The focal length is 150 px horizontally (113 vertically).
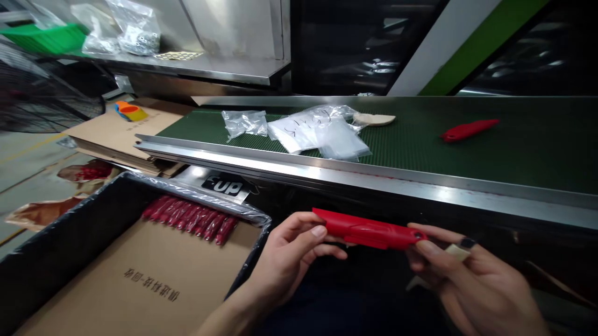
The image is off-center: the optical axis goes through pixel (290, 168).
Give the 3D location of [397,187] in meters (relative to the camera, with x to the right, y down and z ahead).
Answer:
(0.189, 0.044, 0.263)

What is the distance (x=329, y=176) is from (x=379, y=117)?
249 millimetres

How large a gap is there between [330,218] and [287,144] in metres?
0.256

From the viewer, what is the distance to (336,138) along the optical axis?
0.359 meters

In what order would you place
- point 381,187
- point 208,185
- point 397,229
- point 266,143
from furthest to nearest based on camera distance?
point 208,185, point 266,143, point 381,187, point 397,229

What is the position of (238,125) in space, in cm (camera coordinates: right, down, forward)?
(-12.9, -14.6, 37.0)

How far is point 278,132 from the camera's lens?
404 mm

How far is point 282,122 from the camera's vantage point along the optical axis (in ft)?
1.419

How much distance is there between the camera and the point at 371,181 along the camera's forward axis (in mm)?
276

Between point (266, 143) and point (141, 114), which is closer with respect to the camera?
point (266, 143)

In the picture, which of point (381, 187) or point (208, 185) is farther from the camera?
point (208, 185)

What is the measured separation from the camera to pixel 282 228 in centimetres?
18.4

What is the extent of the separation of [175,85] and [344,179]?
0.987m

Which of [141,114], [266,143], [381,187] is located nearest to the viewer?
[381,187]

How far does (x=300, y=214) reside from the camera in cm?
19.2

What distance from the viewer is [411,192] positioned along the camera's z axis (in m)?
0.253

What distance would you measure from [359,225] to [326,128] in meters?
0.307

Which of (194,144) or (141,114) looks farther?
(141,114)

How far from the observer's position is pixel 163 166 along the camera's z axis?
64.2 cm

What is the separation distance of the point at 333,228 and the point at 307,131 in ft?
1.018

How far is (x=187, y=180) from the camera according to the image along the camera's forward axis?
2.118 ft

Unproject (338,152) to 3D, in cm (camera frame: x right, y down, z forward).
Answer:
(11.0, -5.1, 33.5)

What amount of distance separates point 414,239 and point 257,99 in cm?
69.0
